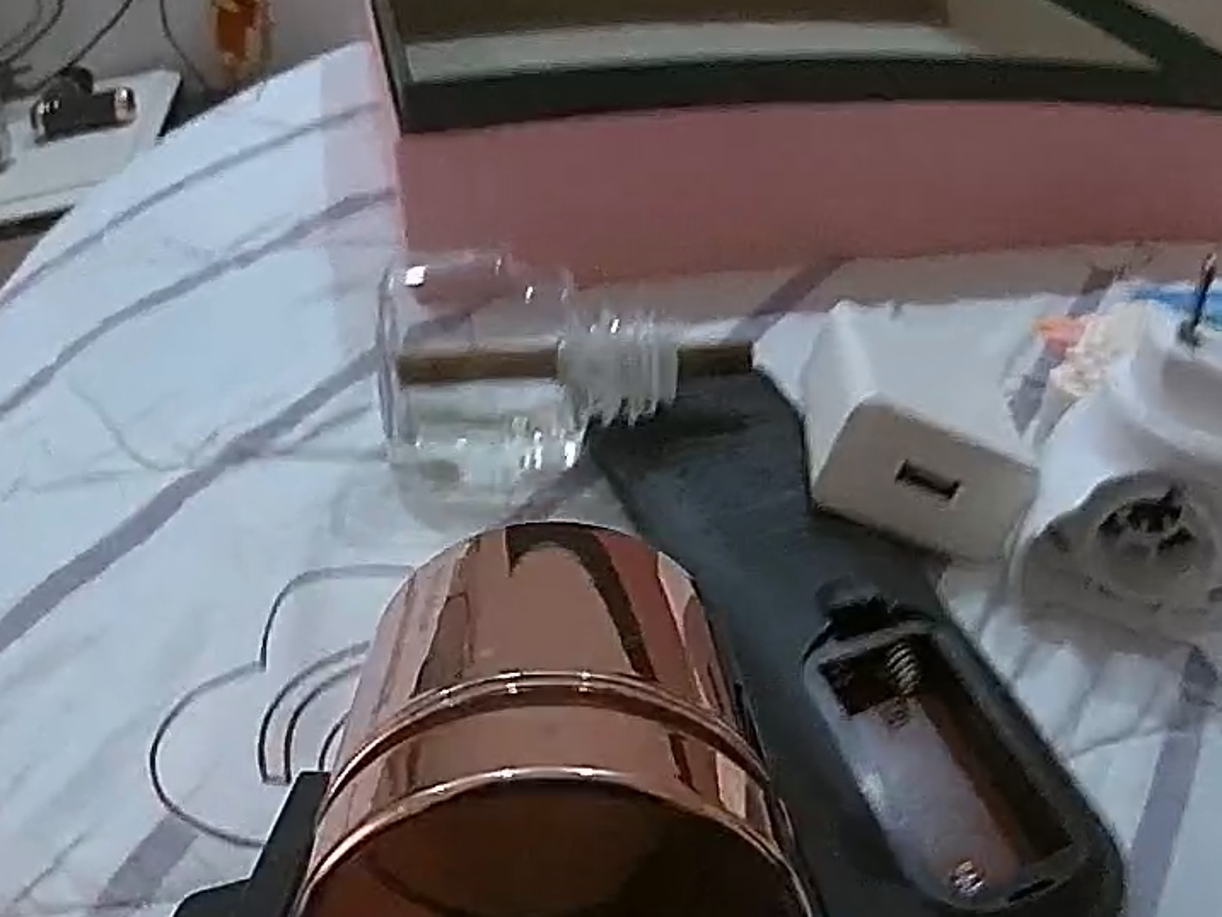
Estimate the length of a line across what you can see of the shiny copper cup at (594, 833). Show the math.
Actual span ≈ 3.8 cm
Edges: (326, 802), (784, 856)
Span in pixels = √((784 - 326)² + (856 - 802)²) = 461 px
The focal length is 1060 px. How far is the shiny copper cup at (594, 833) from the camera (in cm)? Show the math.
Depth = focal length · actual span / span in pixels = 1060 · 3.8 / 461 = 8.7 cm
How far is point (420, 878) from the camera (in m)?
0.08
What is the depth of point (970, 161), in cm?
26.4
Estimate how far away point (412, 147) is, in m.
0.24
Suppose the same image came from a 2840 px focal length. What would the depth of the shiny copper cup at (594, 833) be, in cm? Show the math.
Depth = focal length · actual span / span in pixels = 2840 · 3.8 / 461 = 23.4 cm
